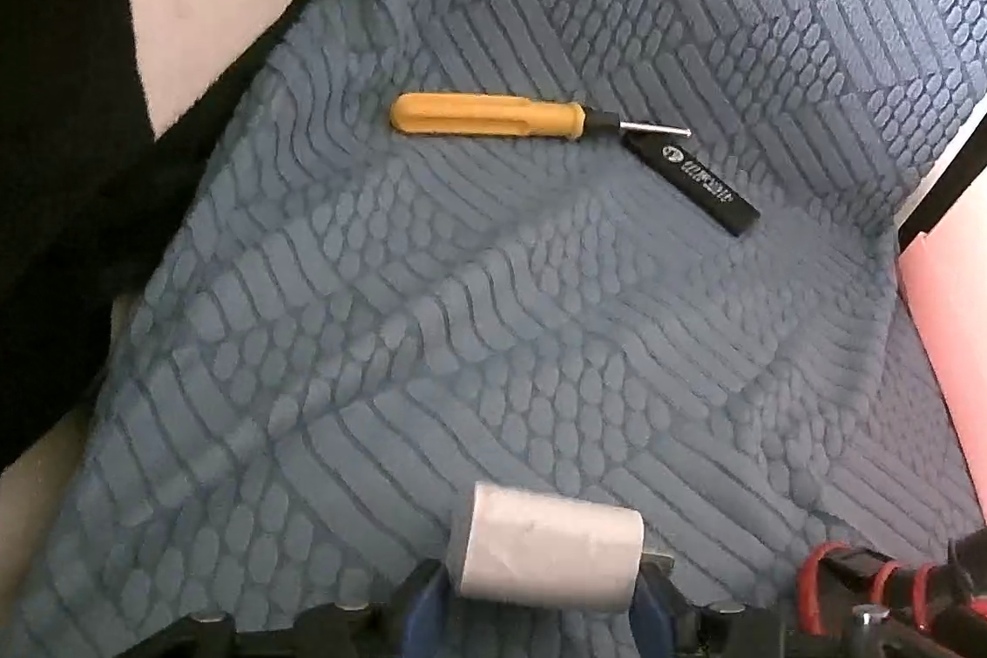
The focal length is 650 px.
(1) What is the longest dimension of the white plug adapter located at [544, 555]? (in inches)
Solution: 1.6
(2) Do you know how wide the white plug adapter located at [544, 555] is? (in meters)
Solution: 0.024
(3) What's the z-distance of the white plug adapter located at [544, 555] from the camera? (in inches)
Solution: 5.3
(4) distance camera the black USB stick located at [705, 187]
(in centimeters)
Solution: 32.2
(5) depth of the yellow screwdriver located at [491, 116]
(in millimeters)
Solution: 288
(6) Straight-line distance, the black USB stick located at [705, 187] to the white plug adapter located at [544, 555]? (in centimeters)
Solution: 25.8
